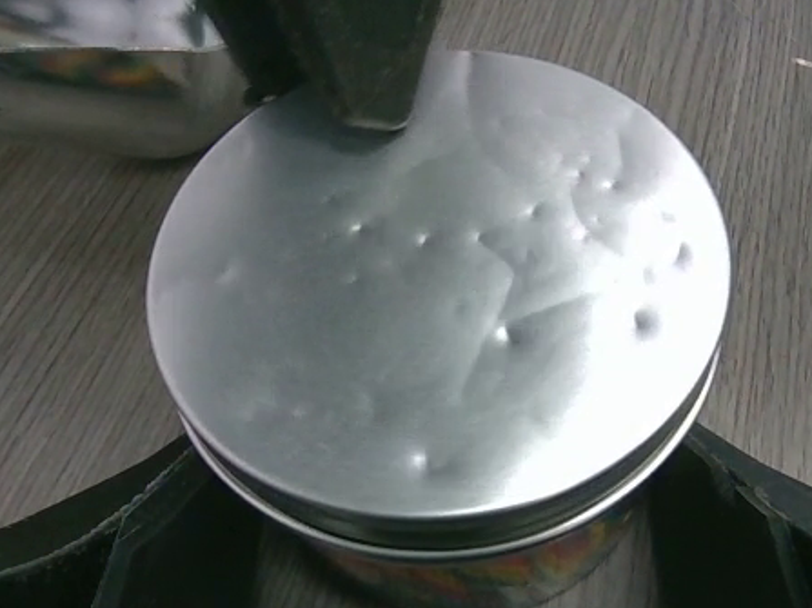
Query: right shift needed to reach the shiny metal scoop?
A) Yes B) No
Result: B
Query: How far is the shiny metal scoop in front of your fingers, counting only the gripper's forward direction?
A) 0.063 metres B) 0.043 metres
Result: A
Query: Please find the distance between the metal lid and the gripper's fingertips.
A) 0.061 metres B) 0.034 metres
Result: A
